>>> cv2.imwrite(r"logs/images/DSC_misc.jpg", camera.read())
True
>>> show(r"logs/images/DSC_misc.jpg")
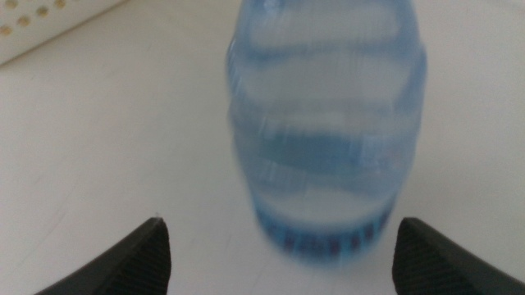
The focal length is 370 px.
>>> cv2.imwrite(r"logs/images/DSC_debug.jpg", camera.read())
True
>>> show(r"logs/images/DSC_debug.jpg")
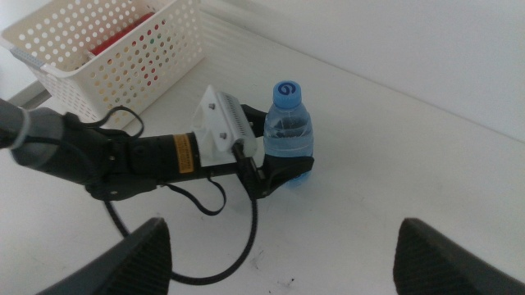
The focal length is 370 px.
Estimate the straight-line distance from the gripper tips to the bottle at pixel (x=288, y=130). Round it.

32 centimeters

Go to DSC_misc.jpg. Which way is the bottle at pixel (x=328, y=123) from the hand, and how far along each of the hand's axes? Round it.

Right: 4 centimeters, up: 1 centimeter and forward: 13 centimeters

